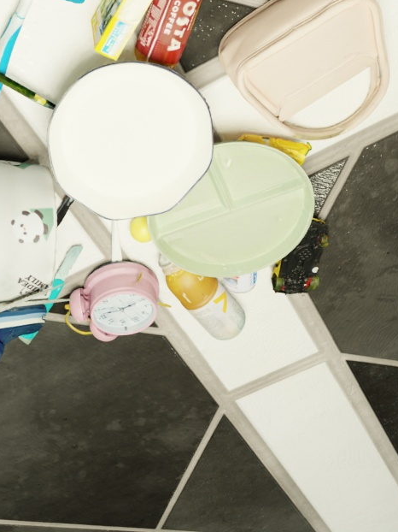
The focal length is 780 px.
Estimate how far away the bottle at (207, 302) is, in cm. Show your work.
Opposite edges: (161, 255), (237, 336)
Physical size across the view ~ 17.2 cm
Size in pixels = sqrt((237 - 161)**2 + (336 - 255)**2) = 111 px
Distance from the camera = focal length * physical size / size in pixels = 780 * 17.2 / 111 = 120.9 cm
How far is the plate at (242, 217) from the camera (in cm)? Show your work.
Opposite edges: (290, 157), (184, 270)
Physical size across the view ~ 21.3 cm
Size in pixels = sqrt((290 - 184)**2 + (270 - 157)**2) = 155 px
Distance from the camera = focal length * physical size / size in pixels = 780 * 21.3 / 155 = 107.2 cm
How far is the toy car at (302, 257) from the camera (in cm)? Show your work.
Opposite edges: (315, 217), (296, 293)
Physical size across the view ~ 12.1 cm
Size in pixels = sqrt((315 - 296)**2 + (293 - 217)**2) = 78 px
Distance from the camera = focal length * physical size / size in pixels = 780 * 12.1 / 78 = 121.0 cm
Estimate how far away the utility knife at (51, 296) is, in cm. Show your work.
Opposite edges: (79, 244), (24, 343)
Physical size across the view ~ 17.5 cm
Size in pixels = sqrt((79 - 24)**2 + (343 - 244)**2) = 113 px
Distance from the camera = focal length * physical size / size in pixels = 780 * 17.5 / 113 = 120.8 cm
